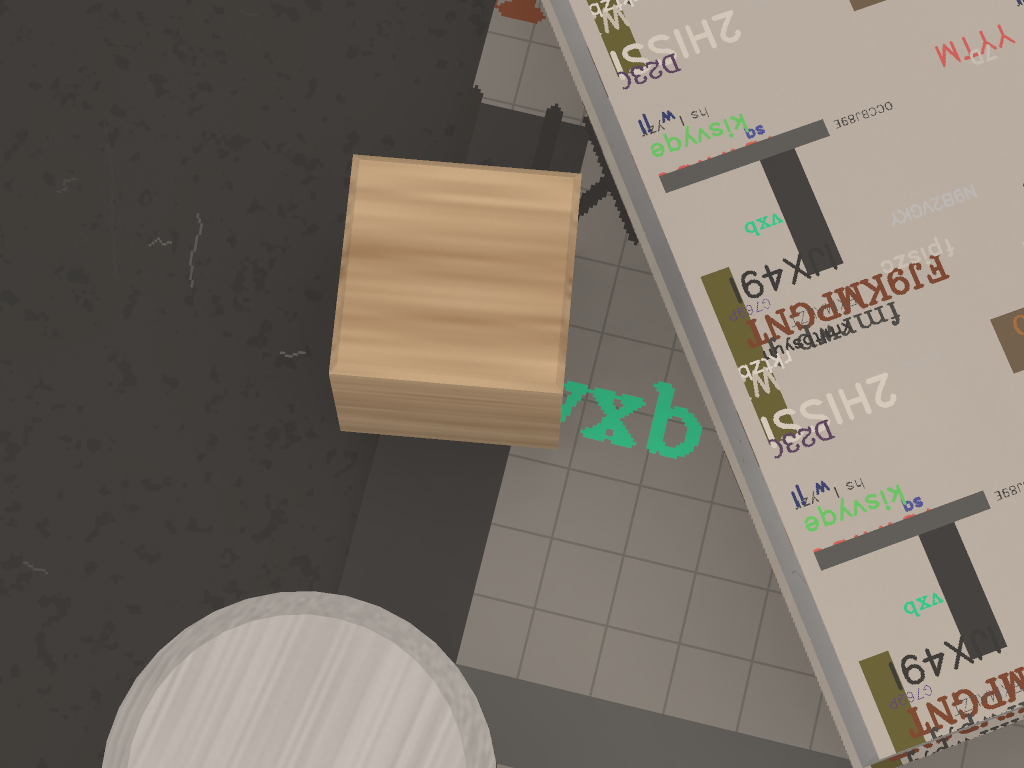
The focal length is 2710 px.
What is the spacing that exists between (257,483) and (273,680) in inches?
5.87

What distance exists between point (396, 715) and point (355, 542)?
5.71 inches

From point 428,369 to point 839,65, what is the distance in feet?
0.322

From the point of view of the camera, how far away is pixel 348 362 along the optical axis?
471 mm

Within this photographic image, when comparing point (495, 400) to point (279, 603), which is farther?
point (495, 400)

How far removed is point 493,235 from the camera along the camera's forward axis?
0.478 m

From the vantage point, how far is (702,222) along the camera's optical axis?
0.492 meters

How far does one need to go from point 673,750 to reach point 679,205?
0.099 meters

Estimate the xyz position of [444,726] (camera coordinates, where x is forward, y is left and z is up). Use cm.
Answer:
(36.0, 0.9, -4.5)

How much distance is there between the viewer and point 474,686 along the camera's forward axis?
497 millimetres

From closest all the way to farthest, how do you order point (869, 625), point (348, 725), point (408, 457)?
1. point (348, 725)
2. point (869, 625)
3. point (408, 457)

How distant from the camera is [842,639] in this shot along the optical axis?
47.1cm

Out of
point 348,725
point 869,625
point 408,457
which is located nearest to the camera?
point 348,725

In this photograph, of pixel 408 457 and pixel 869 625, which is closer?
pixel 869 625

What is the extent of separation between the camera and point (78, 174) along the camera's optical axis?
52.5cm

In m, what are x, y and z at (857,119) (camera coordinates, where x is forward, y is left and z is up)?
(0.497, -0.063, 0.049)

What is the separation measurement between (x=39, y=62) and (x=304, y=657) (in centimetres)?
20.7

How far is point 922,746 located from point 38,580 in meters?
0.165

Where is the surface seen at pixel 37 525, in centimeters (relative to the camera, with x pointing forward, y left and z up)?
(50.6, 8.8, -2.6)

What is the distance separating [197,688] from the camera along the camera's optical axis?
0.361 meters

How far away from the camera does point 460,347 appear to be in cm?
47.2

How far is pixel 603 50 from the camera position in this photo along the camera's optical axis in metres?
0.501
